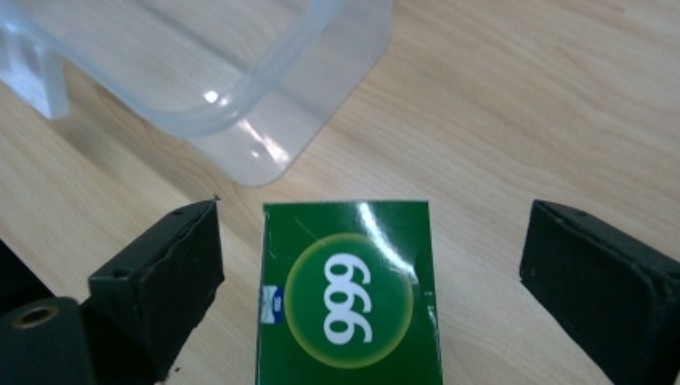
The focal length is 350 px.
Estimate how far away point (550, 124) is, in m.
0.243
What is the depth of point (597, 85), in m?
0.249
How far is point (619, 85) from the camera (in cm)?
24.7
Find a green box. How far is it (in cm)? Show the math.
Position in the image: (350, 332)
Edges: (262, 293), (433, 293)
Apparent size = 433 − 262 = 171 px
Actual size ≈ 7.2 cm
Distance = focal length × actual size / apparent size = 350 × 7.2 / 171 = 14.7 cm
